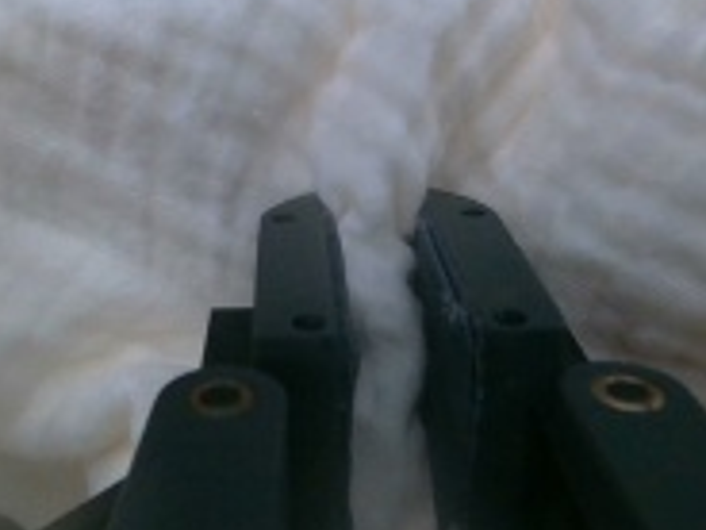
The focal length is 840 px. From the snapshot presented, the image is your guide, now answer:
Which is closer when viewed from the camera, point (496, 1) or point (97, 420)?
point (97, 420)

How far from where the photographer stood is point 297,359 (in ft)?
0.25

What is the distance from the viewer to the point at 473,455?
7.7 cm

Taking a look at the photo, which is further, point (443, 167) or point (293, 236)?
point (443, 167)

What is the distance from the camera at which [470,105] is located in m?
0.12

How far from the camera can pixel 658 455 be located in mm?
64

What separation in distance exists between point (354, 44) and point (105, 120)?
0.124ft

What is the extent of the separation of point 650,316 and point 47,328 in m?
0.07

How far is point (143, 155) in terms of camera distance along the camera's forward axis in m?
0.12

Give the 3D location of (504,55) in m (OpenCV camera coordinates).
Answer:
(0.022, -0.030, 0.120)

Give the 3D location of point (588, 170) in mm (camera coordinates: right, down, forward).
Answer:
(30, -12, 109)

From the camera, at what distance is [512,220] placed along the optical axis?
0.11 m

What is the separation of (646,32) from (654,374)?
0.187 ft

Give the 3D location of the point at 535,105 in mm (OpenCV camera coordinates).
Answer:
(25, -22, 118)

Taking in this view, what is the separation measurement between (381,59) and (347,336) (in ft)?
0.18

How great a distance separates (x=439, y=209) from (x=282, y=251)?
2.2 centimetres

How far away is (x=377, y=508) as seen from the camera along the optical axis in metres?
0.09

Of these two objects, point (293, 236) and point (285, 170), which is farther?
point (285, 170)

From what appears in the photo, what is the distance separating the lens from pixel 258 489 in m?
0.06

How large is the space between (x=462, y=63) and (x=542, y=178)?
21mm

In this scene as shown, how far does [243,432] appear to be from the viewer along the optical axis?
6.6cm
